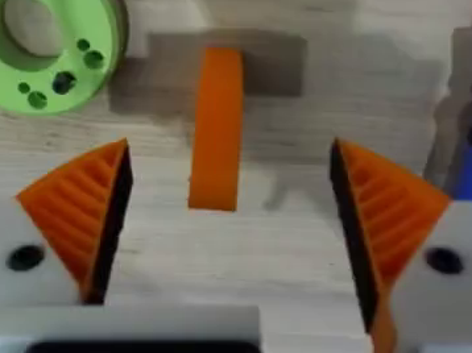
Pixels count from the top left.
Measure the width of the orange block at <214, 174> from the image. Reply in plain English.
Width-wise, the orange block at <214, 174> comes in at 1.8 cm.
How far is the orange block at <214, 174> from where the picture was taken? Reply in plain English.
From the viewpoint of this photo, the orange block at <214, 174> is 19.2 cm away.
